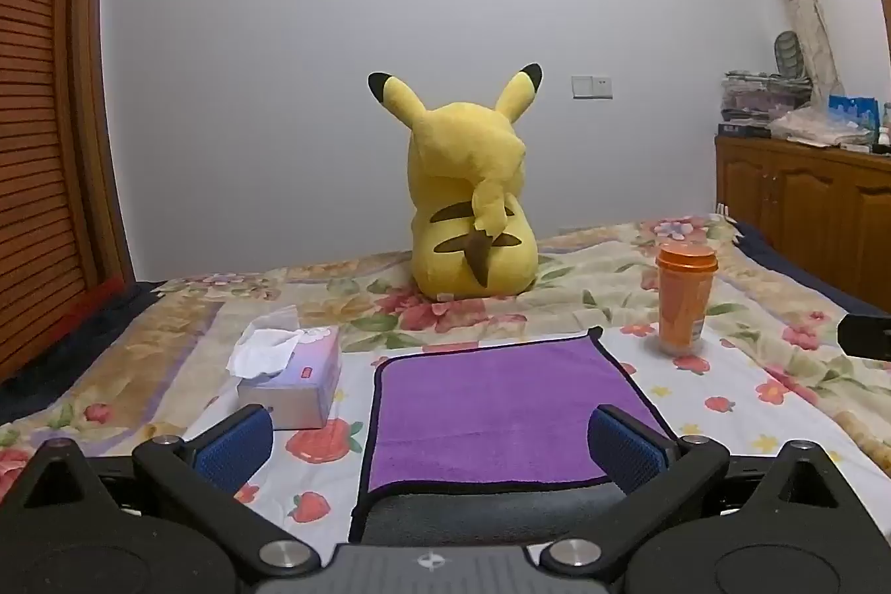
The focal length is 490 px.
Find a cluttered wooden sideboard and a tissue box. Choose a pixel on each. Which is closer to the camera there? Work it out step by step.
Cluttered wooden sideboard: at (797, 188), depth ≈ 134.2 cm
Tissue box: at (298, 396), depth ≈ 48.2 cm
Depths: 48.2 < 134.2
Closer: tissue box
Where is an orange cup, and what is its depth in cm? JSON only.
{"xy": [687, 265], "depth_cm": 52.9}
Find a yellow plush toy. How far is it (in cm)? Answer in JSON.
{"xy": [474, 241], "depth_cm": 81.4}
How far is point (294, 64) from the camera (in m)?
1.636
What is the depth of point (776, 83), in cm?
142.3
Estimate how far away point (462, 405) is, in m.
0.515
